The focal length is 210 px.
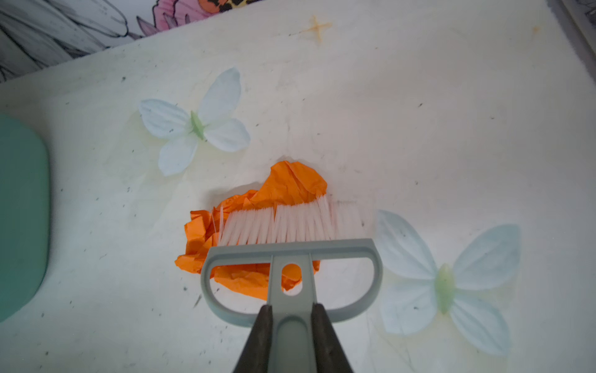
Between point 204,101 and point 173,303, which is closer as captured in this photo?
point 173,303

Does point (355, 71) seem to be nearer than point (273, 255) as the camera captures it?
No

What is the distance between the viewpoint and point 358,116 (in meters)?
0.182

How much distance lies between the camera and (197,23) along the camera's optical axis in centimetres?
22.0

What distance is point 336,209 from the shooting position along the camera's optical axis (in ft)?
0.553

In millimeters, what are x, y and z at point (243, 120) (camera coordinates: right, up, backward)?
(-45, 66, -193)

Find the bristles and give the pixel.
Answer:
(283,222)

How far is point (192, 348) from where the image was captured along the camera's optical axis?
0.161 metres

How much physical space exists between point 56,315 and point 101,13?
27.1cm

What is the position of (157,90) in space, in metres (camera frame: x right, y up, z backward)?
(-0.135, 0.100, -0.209)

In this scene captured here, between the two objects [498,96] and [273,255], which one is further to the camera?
[498,96]

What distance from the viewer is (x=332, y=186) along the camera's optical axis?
0.568 ft

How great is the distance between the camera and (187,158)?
0.628 ft

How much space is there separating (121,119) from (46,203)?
0.097 meters

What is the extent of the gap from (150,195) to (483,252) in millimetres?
274

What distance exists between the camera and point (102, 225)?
187 mm

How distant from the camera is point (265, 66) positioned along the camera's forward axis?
20.2cm

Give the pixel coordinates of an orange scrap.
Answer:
(292, 184)

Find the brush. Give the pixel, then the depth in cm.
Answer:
[290, 250], 12.3 cm

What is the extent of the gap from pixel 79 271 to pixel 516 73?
40.7 cm
